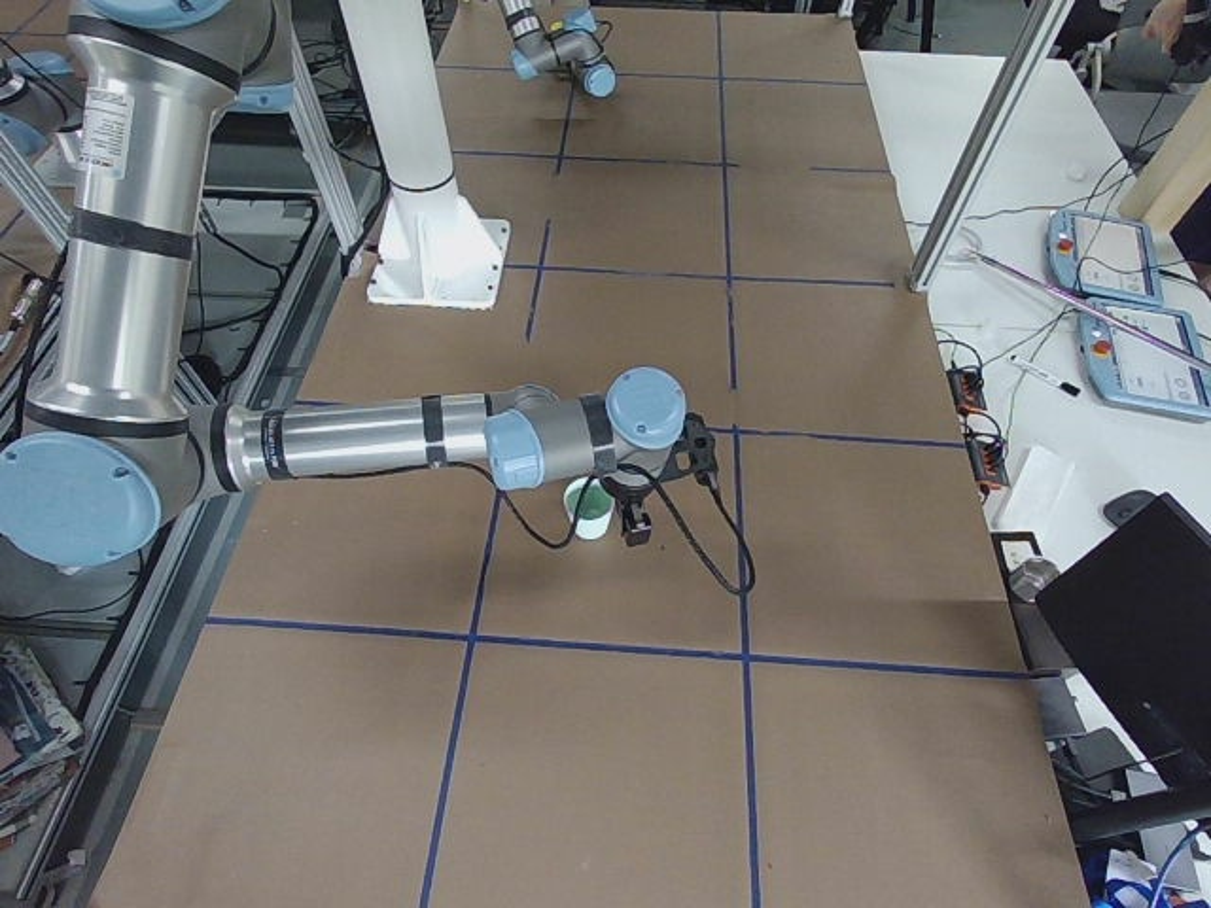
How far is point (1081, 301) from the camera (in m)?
1.54
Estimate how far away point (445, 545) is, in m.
1.11
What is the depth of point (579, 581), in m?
1.07
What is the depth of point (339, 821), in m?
0.89
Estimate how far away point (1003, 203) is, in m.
1.78
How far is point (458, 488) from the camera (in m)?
1.17
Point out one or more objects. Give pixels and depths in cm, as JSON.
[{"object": "stack of magazines", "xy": [40, 736], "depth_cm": 151.9}, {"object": "aluminium frame post", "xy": [982, 161], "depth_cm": 118.3}, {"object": "small metal cup", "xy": [1030, 577], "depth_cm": 108.8}, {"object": "black computer mouse", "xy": [1123, 507], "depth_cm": 122.0}, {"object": "black laptop", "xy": [1130, 623], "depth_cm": 84.1}]
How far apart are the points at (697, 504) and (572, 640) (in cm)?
30.6
